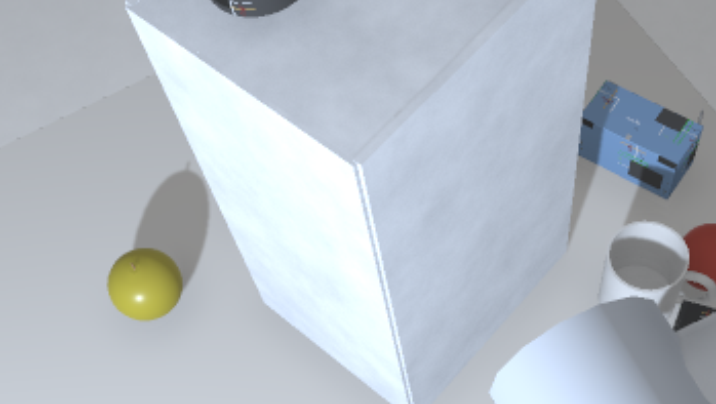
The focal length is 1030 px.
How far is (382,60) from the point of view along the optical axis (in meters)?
0.70

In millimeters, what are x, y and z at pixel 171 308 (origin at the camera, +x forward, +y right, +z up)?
(1147, -207, -119)

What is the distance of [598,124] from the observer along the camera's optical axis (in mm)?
1149

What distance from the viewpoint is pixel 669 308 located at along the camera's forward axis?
1.06 meters

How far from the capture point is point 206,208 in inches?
48.95

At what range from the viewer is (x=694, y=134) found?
3.694ft

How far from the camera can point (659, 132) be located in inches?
44.60

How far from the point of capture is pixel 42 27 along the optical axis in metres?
2.34

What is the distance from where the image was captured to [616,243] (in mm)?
1064

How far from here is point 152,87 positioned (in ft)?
4.43

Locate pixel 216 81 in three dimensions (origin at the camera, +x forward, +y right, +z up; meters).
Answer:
(0.733, -0.098, 0.083)
